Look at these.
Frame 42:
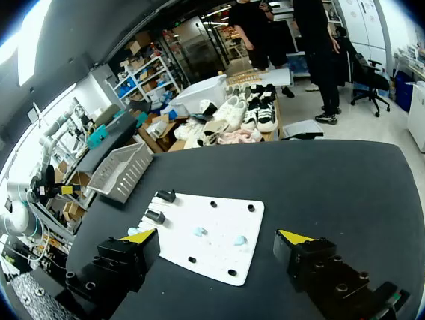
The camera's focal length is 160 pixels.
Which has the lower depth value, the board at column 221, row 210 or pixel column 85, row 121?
board at column 221, row 210

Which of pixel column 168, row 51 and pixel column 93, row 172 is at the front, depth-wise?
pixel column 93, row 172

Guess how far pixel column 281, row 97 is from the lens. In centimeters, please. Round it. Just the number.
213

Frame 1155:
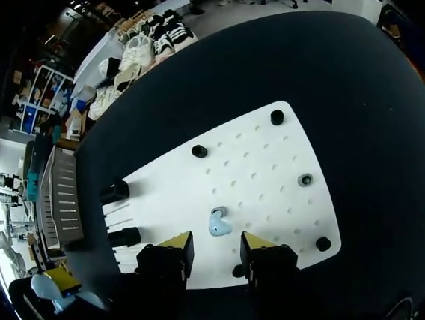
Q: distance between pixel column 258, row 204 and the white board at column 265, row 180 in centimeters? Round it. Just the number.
2

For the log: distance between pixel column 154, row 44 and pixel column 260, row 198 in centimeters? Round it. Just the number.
81

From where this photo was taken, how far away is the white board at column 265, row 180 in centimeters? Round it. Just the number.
13

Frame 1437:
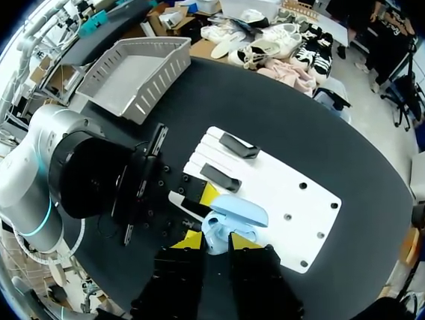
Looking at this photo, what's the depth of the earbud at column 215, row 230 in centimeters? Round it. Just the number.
11

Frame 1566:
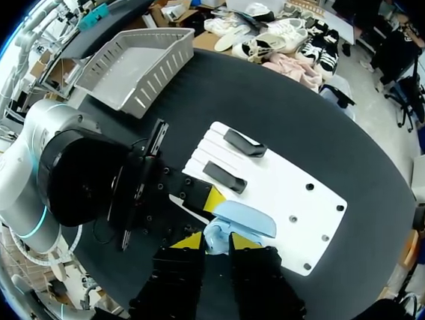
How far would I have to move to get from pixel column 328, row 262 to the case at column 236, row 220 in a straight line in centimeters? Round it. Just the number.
27

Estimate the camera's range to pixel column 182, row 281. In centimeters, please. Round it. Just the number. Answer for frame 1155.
6

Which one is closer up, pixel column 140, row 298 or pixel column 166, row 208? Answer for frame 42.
pixel column 140, row 298

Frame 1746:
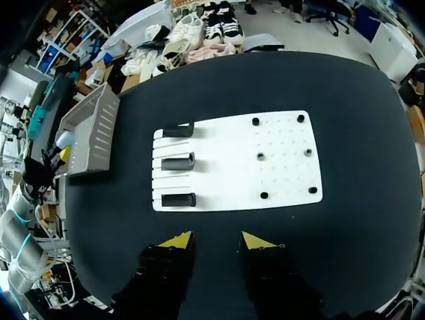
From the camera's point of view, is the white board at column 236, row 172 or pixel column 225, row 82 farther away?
pixel column 225, row 82

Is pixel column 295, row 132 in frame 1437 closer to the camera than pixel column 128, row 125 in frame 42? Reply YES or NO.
YES

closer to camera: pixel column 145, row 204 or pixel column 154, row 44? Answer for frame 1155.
pixel column 145, row 204

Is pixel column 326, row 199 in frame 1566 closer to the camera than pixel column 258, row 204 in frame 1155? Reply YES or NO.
NO

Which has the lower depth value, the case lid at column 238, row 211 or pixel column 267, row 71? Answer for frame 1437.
case lid at column 238, row 211

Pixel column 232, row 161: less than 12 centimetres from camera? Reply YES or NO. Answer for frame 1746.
NO

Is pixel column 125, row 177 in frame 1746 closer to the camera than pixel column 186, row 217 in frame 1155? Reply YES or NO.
NO

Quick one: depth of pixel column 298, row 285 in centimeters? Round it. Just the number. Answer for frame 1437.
20

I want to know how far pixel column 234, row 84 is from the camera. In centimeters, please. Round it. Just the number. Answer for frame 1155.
17

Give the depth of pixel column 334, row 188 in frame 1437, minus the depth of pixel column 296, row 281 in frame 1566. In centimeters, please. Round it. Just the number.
4

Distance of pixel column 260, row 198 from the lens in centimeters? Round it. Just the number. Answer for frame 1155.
13

